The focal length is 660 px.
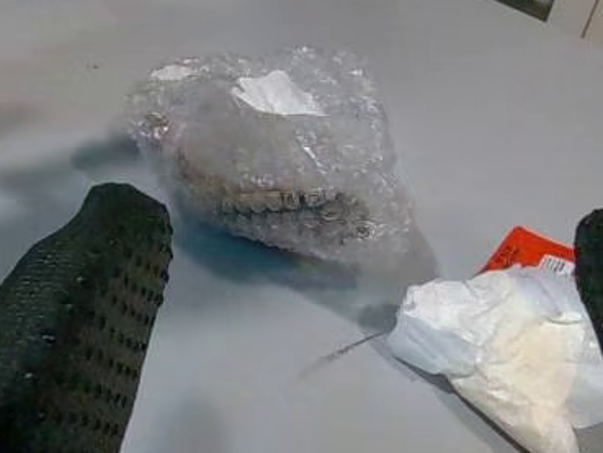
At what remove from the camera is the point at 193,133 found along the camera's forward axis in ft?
0.782

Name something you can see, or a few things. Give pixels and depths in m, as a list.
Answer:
- bag (273, 149): 0.233 m

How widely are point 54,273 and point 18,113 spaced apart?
25.3 cm

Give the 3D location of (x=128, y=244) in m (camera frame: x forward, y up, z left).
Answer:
(0.084, -0.002, 0.022)

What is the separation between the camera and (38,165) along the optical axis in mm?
270

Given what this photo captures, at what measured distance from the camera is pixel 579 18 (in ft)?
2.943

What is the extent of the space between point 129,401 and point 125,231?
22 mm

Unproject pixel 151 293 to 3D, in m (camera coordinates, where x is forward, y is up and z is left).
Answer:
(0.095, -0.009, 0.021)

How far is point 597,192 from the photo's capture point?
0.330m

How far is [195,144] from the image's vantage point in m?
0.237

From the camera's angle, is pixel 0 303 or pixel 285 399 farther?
pixel 285 399

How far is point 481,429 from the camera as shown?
20.1 cm

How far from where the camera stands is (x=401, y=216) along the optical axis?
0.223 metres

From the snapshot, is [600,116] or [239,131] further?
[600,116]

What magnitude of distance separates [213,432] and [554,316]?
0.105m

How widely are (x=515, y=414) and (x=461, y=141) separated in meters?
0.189

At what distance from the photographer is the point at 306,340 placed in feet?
0.718

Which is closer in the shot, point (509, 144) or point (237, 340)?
point (237, 340)
